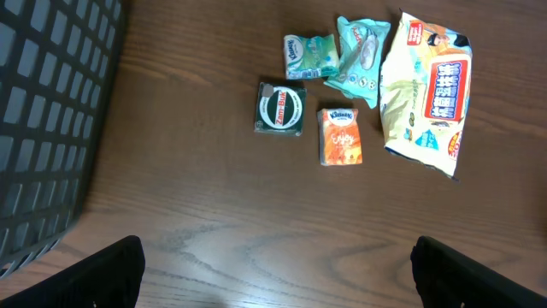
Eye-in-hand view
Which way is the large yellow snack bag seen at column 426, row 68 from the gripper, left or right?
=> Easy: right.
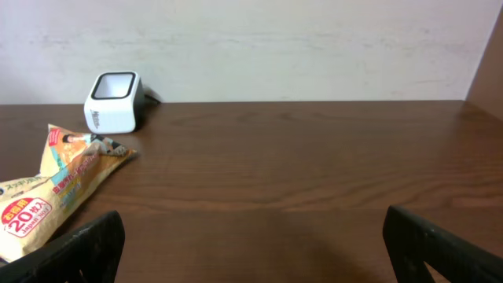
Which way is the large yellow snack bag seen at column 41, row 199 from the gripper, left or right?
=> Easy: left.
